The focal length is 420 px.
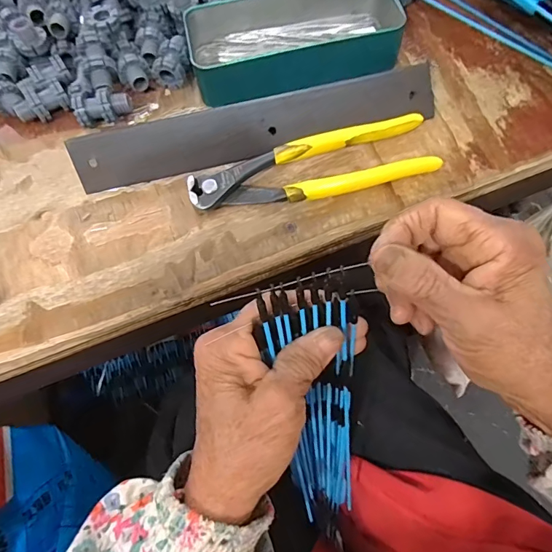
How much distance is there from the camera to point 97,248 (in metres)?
0.283

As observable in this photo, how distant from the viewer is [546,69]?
0.314 m

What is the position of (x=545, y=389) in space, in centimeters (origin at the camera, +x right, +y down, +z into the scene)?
(12.3, 5.2, 19.4)

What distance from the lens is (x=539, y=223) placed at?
0.516 meters

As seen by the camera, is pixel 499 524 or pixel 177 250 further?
pixel 499 524

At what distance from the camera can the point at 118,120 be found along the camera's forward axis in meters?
0.315

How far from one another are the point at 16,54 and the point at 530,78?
391 millimetres

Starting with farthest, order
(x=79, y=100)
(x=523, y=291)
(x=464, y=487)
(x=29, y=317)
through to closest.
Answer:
(x=464, y=487), (x=79, y=100), (x=29, y=317), (x=523, y=291)

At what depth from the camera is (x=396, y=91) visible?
0.965ft

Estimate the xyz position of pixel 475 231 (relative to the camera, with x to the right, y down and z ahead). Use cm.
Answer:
(9.3, -2.1, 19.8)

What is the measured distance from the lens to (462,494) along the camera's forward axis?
0.329 meters

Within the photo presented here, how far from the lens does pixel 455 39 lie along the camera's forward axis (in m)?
0.334

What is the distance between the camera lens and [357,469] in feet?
1.155

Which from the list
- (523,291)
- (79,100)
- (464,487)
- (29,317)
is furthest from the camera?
(464,487)

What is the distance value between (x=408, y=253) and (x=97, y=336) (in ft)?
0.618

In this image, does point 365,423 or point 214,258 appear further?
point 365,423

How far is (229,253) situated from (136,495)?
0.151 m

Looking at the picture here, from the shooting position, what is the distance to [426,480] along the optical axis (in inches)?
13.10

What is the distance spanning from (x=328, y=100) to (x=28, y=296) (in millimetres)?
237

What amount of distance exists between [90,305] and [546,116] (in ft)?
1.101

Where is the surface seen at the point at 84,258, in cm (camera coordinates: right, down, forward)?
(-12.6, -1.2, 28.0)

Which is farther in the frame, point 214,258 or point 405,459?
point 405,459

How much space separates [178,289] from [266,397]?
99mm
